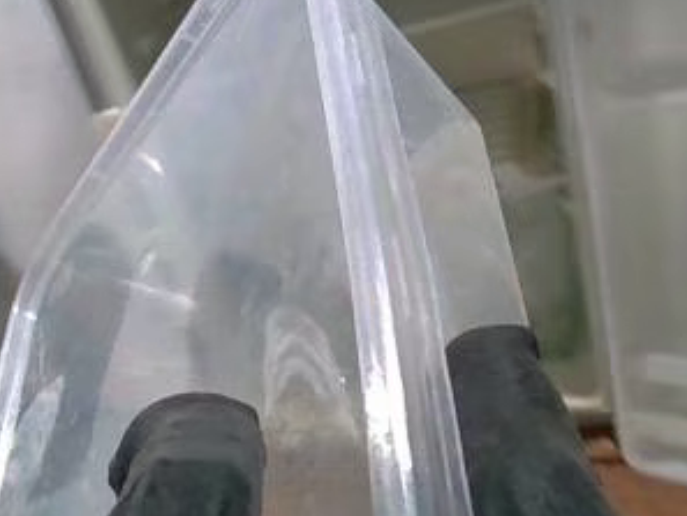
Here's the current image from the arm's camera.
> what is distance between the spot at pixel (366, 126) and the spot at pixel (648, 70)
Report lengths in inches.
24.7in
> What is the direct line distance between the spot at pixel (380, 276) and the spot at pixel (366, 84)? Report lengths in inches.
1.0in
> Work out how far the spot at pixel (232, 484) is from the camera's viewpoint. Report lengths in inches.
2.9in
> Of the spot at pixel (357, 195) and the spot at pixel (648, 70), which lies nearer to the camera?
the spot at pixel (357, 195)
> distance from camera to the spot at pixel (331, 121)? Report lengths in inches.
3.9in
